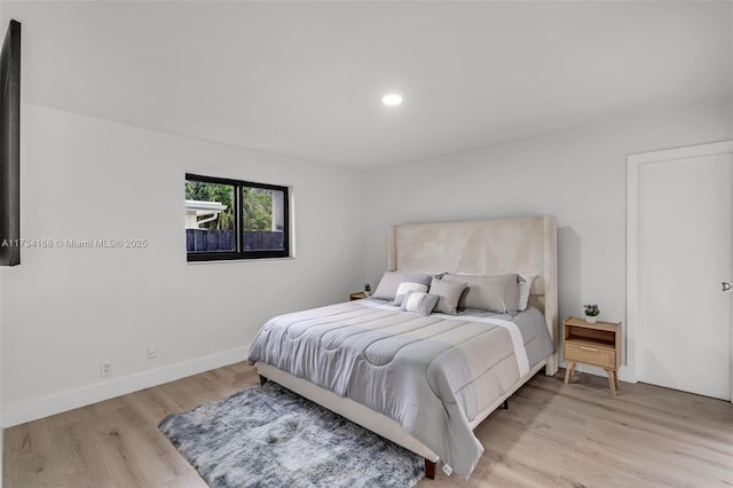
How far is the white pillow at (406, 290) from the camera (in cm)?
364.6
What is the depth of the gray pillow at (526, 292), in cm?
338.5
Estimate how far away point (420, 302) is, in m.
3.299
